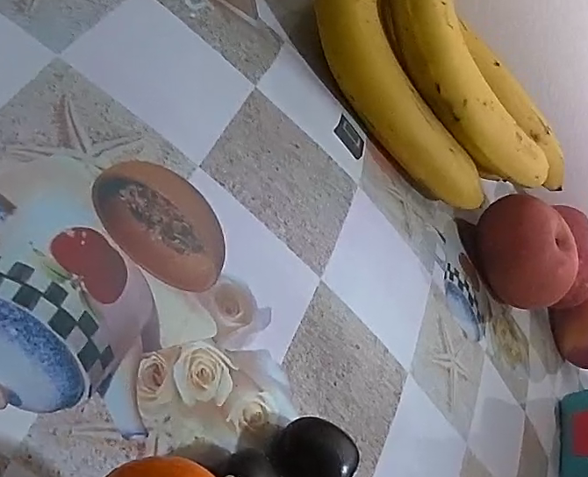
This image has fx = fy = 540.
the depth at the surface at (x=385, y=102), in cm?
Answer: 27.9 centimeters.
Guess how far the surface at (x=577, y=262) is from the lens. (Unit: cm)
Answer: 32.6 centimeters.
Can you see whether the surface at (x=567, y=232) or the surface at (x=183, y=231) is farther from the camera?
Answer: The surface at (x=567, y=232).
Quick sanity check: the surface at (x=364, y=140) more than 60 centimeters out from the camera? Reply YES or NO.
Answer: NO.
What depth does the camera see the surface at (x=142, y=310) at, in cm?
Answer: 16.0 centimeters.
